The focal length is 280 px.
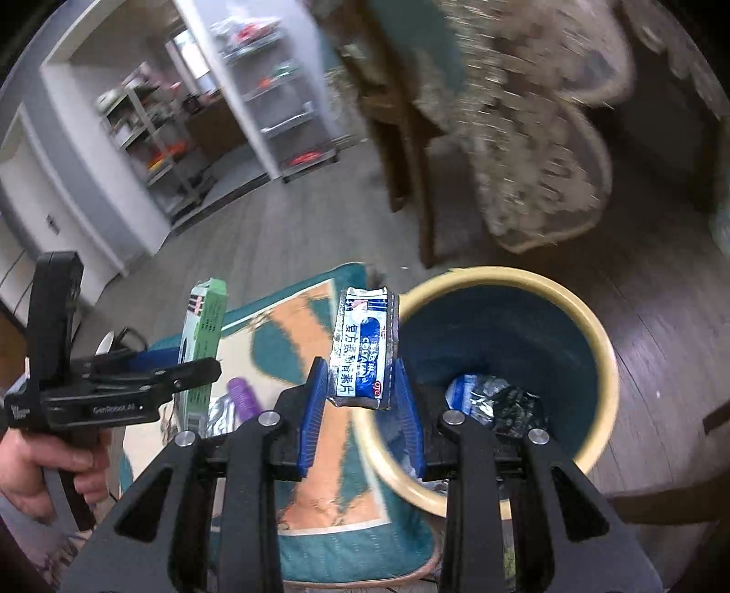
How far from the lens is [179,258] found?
1392 millimetres

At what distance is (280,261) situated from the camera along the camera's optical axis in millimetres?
942

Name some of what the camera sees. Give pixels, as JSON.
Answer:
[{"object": "waste bin", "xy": [607, 365]}]

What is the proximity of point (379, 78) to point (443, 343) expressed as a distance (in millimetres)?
555

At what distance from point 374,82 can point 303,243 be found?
59.1 cm

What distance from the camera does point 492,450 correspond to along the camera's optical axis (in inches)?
2.37

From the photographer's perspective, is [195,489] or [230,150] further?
[230,150]

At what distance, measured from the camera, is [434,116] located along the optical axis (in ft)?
1.029

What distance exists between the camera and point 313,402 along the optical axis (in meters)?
0.089

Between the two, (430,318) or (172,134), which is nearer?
(430,318)

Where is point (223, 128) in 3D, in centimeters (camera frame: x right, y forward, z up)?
(-163.6, 258.1, 201.9)

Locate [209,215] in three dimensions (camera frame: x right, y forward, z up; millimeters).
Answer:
(-1044, 1664, 575)

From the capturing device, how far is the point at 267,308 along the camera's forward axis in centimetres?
43.4

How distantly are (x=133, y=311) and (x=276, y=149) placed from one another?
4.198 feet

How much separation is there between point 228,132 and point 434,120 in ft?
10.977

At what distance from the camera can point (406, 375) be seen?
10.4 cm

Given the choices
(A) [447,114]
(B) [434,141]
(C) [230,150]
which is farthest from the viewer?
(C) [230,150]

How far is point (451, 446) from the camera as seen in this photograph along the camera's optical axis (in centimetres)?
6.9
